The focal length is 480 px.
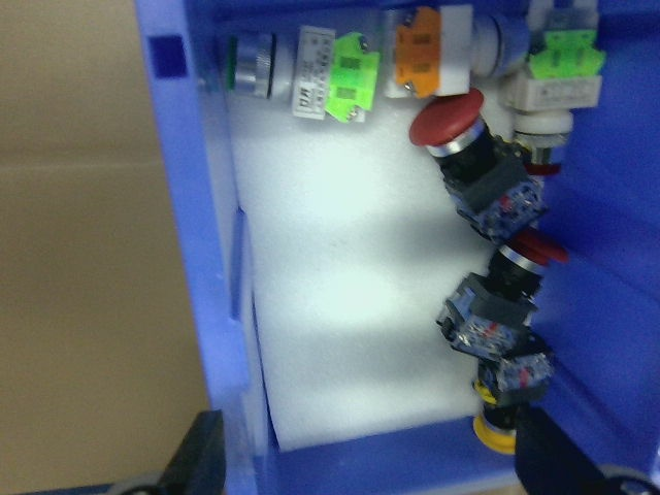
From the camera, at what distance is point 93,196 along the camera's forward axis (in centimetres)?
25.8

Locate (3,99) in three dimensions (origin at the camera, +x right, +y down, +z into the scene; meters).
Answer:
(-0.162, -0.072, 0.232)

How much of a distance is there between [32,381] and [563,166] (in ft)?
1.124

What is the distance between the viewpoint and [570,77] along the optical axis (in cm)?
21.5

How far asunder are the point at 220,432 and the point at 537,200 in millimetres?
183

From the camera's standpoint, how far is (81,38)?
8.88 inches

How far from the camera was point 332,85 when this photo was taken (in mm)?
206

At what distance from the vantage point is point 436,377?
323 millimetres

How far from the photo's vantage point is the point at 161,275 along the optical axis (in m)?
0.289

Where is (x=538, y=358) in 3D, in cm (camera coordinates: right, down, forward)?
(11.9, 6.5, 27.7)

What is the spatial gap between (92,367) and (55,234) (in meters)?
0.095

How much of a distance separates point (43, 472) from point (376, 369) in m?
0.245

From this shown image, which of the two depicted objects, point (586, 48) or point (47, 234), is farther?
point (47, 234)

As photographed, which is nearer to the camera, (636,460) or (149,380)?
(636,460)

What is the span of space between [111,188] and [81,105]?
44 mm

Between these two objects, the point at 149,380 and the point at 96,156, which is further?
the point at 149,380

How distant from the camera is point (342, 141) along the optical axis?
0.246 m

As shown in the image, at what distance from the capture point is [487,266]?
0.285 metres

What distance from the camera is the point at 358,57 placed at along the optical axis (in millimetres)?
203

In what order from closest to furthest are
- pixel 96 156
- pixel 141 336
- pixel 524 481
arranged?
pixel 524 481 < pixel 96 156 < pixel 141 336

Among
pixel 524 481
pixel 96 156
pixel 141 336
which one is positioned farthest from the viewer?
pixel 141 336

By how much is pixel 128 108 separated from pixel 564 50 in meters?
0.209

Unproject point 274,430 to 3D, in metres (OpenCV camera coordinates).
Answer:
(-0.039, 0.122, 0.316)
